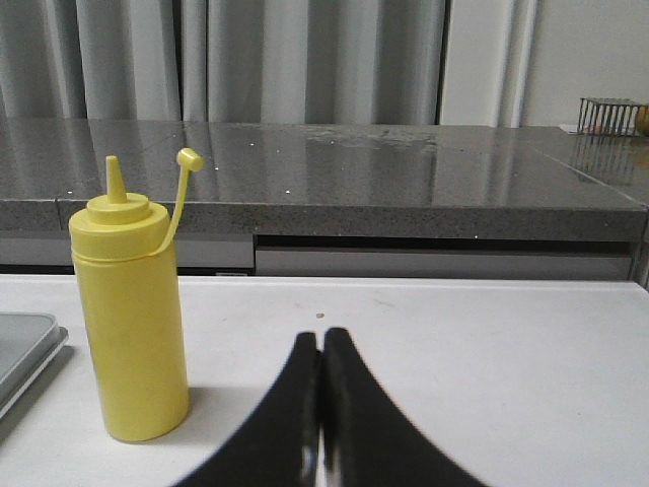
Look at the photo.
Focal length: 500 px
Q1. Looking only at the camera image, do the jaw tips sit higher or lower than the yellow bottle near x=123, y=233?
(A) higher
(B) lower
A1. B

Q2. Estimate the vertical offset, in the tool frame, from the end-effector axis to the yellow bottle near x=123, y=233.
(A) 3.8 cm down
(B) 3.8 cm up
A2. A

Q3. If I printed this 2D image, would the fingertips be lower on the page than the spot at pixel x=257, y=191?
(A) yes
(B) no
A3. A

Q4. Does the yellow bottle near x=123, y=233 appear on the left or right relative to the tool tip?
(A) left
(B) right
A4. A

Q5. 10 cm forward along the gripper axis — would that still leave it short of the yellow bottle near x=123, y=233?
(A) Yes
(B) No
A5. A

